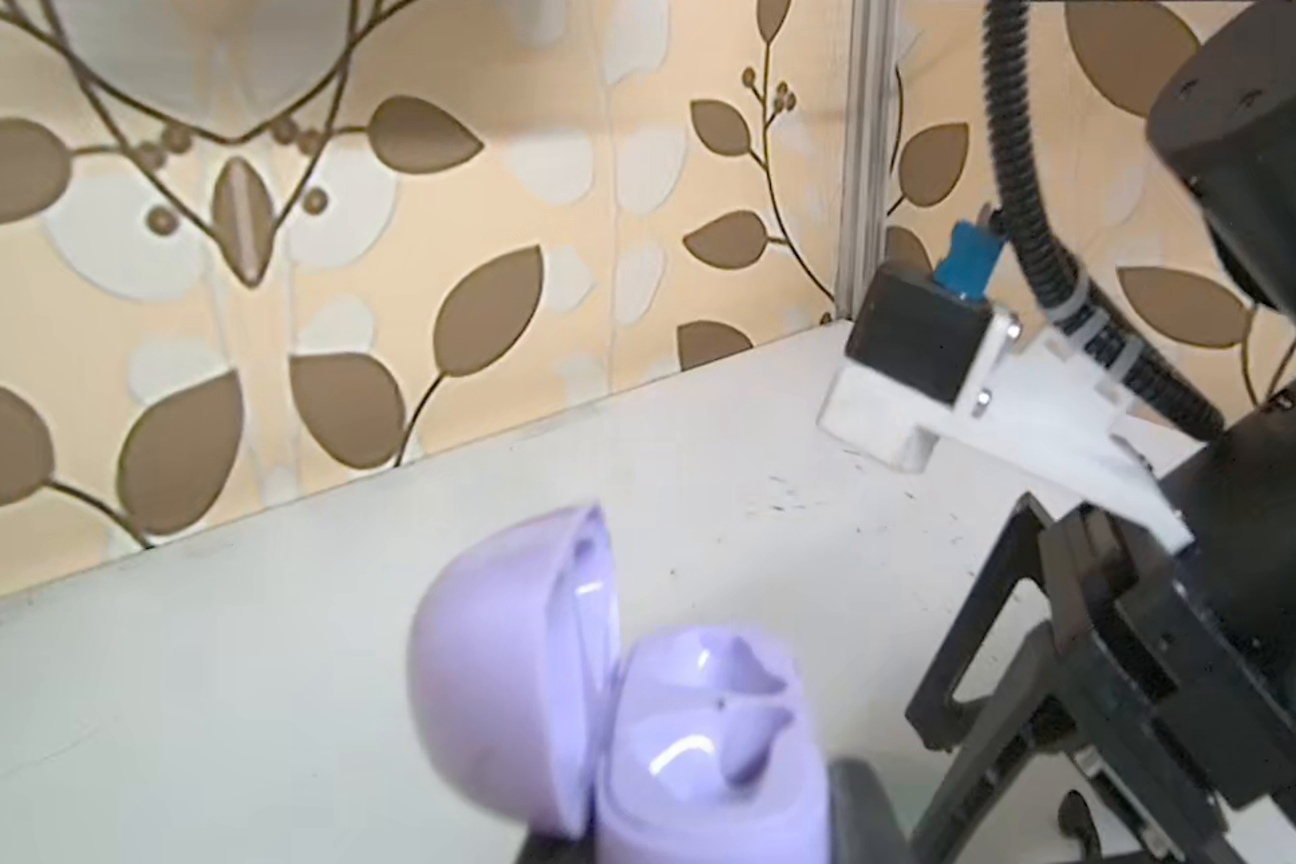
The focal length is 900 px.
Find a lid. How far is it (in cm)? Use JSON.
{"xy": [518, 618], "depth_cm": 8.0}
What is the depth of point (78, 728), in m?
0.405
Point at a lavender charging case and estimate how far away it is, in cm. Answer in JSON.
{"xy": [660, 752], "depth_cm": 7.9}
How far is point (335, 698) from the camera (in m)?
0.423
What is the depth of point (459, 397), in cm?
69.4
